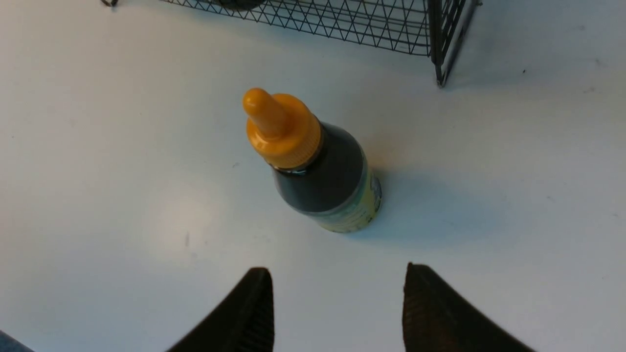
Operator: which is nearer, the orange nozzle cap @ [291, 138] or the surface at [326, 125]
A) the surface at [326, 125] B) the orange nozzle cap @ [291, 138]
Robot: B
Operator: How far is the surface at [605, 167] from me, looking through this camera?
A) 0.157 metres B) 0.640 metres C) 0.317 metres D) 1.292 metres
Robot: C
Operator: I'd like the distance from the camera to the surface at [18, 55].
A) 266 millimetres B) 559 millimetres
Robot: B
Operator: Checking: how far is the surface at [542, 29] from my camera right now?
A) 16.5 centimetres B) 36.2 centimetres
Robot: B
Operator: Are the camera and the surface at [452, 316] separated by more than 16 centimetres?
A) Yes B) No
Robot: B
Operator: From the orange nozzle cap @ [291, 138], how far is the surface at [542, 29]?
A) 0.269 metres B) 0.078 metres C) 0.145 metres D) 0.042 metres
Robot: A
